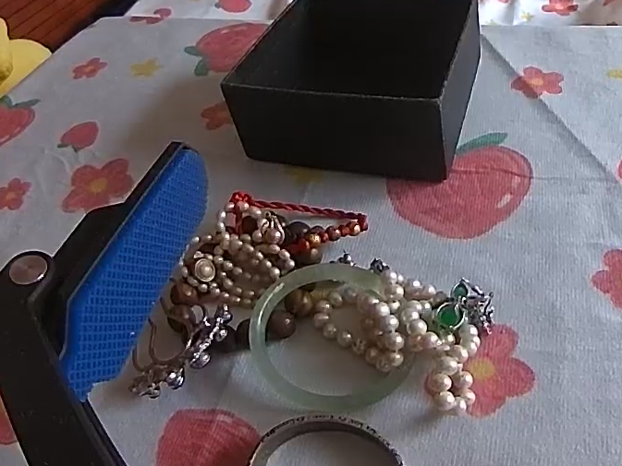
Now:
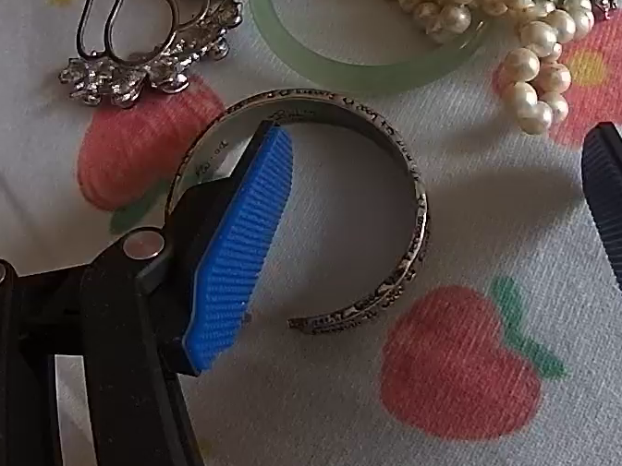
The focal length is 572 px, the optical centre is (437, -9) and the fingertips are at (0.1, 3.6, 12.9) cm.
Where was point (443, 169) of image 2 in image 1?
[408, 443]
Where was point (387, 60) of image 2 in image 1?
[355, 388]
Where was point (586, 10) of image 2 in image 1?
[474, 336]
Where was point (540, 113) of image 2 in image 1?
[457, 404]
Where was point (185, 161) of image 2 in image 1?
out of view
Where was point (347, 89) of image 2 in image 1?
[336, 410]
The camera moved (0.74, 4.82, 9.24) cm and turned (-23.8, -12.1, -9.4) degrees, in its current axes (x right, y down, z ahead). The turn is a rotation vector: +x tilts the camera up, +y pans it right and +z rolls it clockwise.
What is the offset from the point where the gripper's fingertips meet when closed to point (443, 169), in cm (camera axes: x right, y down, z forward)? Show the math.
Match in image 1: (408, 443)
Lens distortion: too large to triangulate
Estimated depth ≈ 12.8 cm
Right of the camera = (x - centre x) * depth / focal length = (443 - 437) * 12.8 / 572 = 0.1 cm
Down from the camera = (y - centre y) * depth / focal length = (169 - (-9)) * 12.8 / 572 = 4.0 cm
From the fingertips = (right, down, depth) - fingertips = (0.1, 4.0, 12.8) - (0.1, 3.6, 12.9) = (0.0, 0.4, -0.1) cm
Is that point where the fingertips would close? yes
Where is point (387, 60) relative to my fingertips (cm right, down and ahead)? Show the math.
Match in image 1: (355, 388)
Lens distortion: too large to triangulate
Estimated depth ≈ 15.1 cm
Right of the camera = (x - centre x) * depth / focal length = (387 - 437) * 15.1 / 572 = -1.3 cm
Down from the camera = (y - centre y) * depth / focal length = (60 - (-9)) * 15.1 / 572 = 1.8 cm
From the fingertips = (right, down, depth) - fingertips = (-1.3, 1.8, 15.1) - (0.1, 3.6, 12.9) = (-1.4, -1.8, 2.2) cm
Is that point where the fingertips would close? no
